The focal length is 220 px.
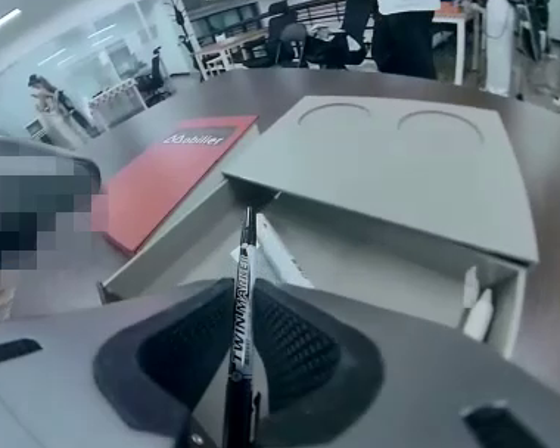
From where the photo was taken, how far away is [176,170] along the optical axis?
0.775 feet

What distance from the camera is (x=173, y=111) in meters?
0.546

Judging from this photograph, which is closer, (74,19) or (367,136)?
(367,136)

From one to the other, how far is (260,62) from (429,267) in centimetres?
272.5

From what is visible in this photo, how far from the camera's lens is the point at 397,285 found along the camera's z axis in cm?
14.3

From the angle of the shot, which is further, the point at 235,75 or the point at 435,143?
the point at 235,75

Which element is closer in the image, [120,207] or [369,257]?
[369,257]

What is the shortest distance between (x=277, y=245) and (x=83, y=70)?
5.463 meters

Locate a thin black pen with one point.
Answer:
[243,310]

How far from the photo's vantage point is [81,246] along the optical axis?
0.234 metres

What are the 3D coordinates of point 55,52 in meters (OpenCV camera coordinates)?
(-4.280, -3.096, 2.100)

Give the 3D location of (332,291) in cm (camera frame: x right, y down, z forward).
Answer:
(3.5, 4.5, 15.2)

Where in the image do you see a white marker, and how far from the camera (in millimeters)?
(277, 251), 163 millimeters

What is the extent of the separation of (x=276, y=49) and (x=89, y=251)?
8.729 ft

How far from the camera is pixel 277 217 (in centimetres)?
19.9

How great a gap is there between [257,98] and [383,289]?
0.457 m

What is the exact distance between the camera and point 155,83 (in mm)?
3669

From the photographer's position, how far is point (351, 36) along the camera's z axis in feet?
5.174

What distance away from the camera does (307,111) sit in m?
0.235
